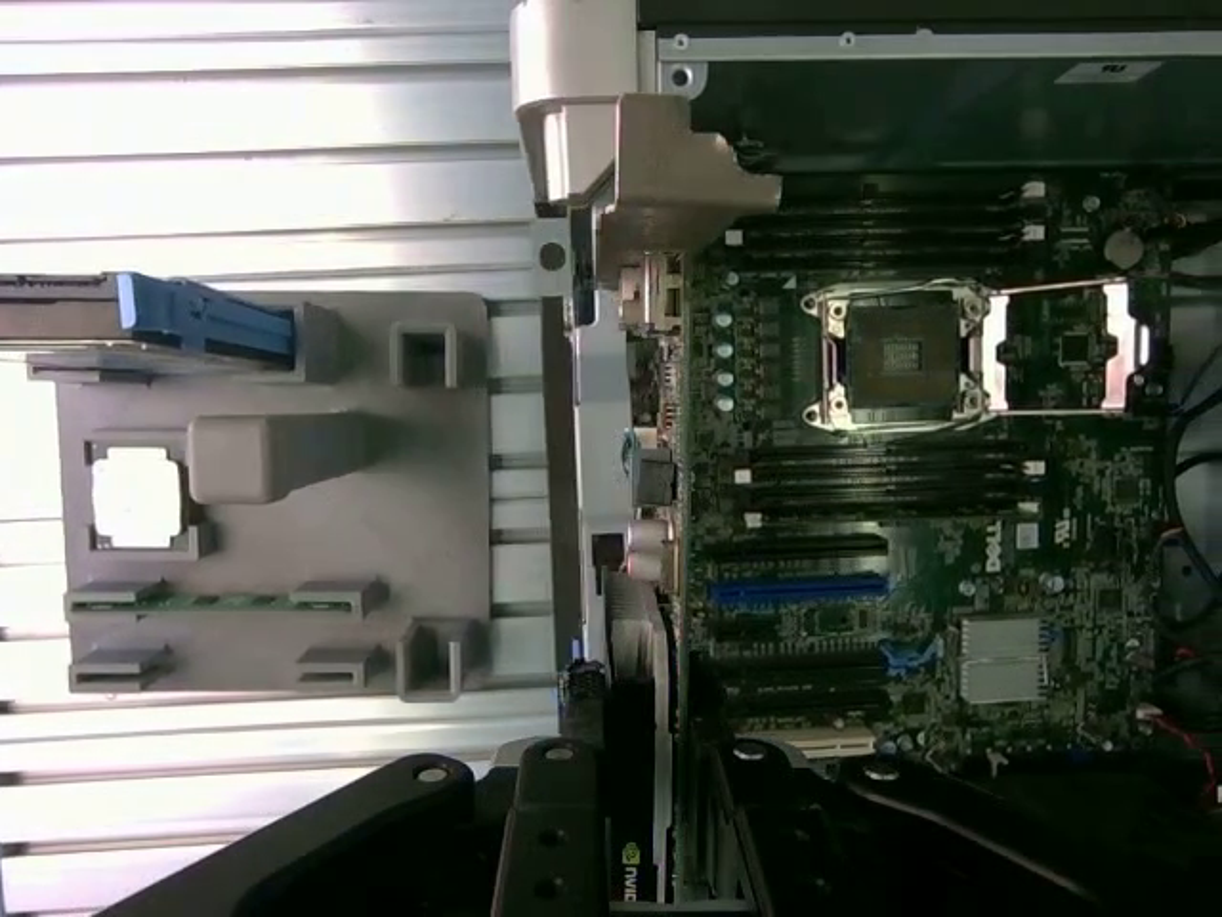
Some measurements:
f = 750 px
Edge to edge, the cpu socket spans 79 millimeters.
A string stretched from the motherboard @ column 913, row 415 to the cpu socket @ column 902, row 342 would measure 37 millimeters.
